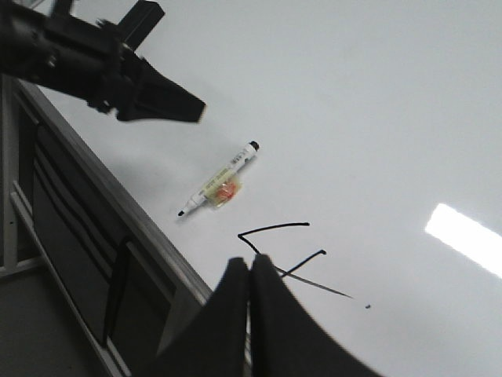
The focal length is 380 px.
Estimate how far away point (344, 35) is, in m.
0.530
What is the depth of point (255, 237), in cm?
43.9
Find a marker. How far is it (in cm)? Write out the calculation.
Location: (209, 188)
Edge pixels: (179, 216), (257, 143)
Apparent size = sqrt((257 - 179)^2 + (216 - 143)^2) = 107 px
Real size ≈ 13.0 cm
Distance from the camera = focal length * real size / apparent size = 380 * 13.0 / 107 = 46.2 cm
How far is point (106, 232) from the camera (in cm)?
65.6
